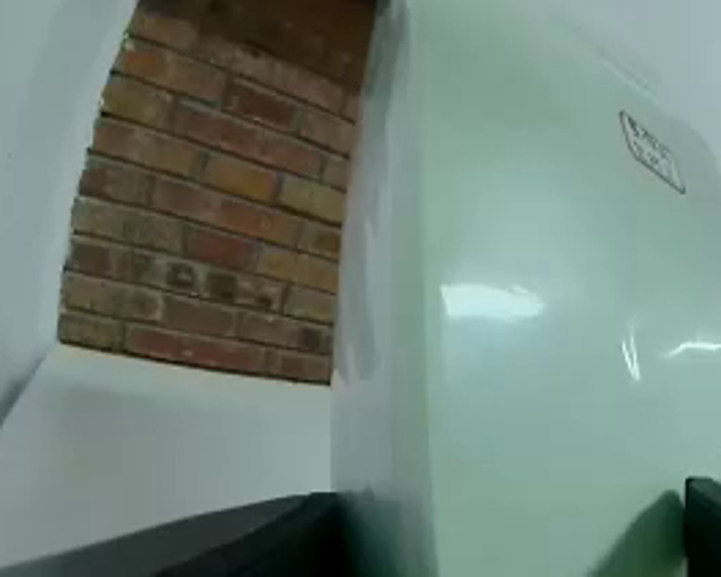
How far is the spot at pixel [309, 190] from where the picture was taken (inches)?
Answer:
about 27.7 inches
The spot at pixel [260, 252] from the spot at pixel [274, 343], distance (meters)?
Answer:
about 0.159 meters
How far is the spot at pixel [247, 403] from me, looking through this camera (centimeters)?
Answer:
about 66.3 centimeters
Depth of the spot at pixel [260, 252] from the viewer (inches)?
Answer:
about 27.8 inches
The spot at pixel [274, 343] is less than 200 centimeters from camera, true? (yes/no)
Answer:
yes
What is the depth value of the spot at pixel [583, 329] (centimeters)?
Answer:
about 8.6 centimeters
